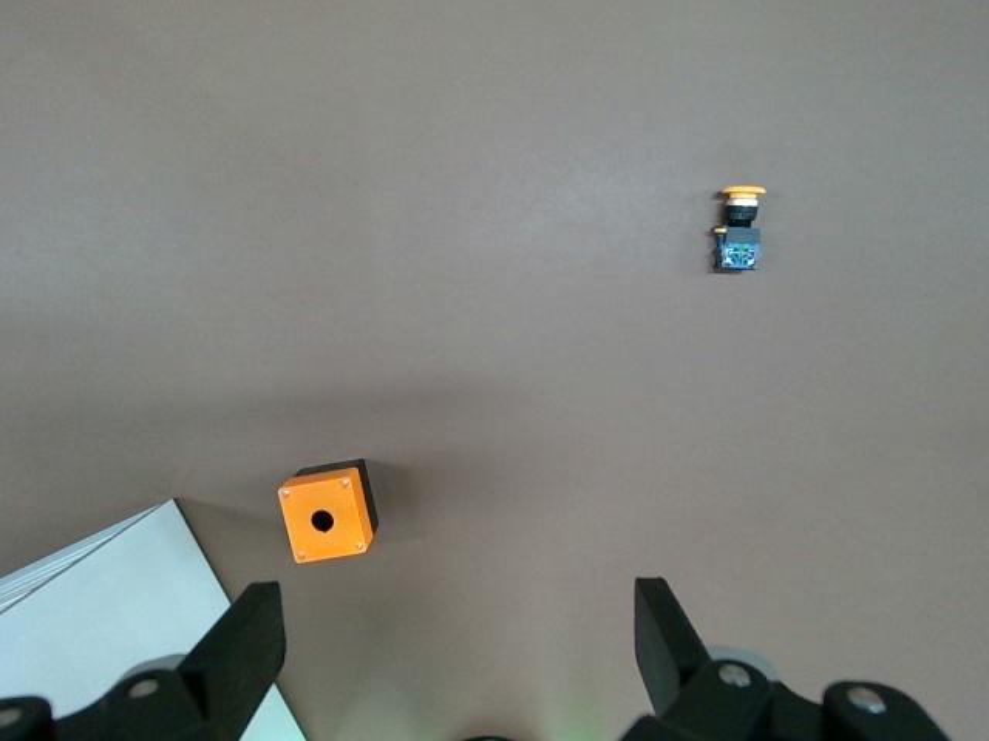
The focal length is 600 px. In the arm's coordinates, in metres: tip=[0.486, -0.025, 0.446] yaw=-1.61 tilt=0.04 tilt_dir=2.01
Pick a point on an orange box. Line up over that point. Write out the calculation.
Orange box: at (328, 502)
Spot straight below the gripper: (498, 372)
Gap right in the image ≈ -0.164 m
Gap up in the image ≈ -0.116 m
Image right, in the arm's axes = (cos(yaw), sin(yaw)) = (cos(-1.61), sin(-1.61)) = (-0.039, -0.999)
Image up, in the arm's axes = (-sin(yaw), cos(yaw)) = (0.999, -0.039)
Move = gap right × image right + gap up × image up = -0.164 × (-0.039, -0.999) + (-0.116) × (0.999, -0.039) = (-0.109, 0.168) m
Goal = tip + move = (0.486, -0.025) + (-0.109, 0.168) = (0.377, 0.143) m
Length of the move = √((-0.109)² + 0.168²) = 0.200 m
Already lined up (within 0.02 m)? 0.200 ≥ 0.02, so no
